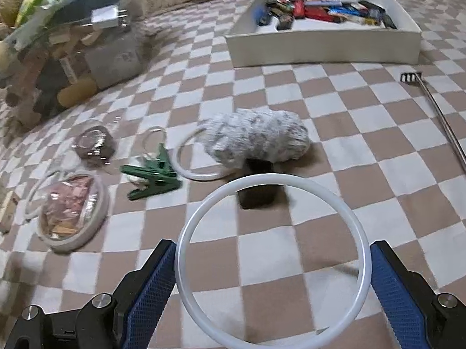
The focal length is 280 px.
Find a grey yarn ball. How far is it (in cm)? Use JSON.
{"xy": [254, 137], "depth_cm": 19.9}
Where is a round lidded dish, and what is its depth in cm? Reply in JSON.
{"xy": [72, 212], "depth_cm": 20.4}
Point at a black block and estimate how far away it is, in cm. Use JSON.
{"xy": [256, 196], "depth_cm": 19.8}
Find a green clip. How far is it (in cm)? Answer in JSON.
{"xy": [151, 178], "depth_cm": 21.8}
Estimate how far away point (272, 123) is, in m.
0.204
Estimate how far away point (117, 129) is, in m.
0.313
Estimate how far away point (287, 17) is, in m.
0.472
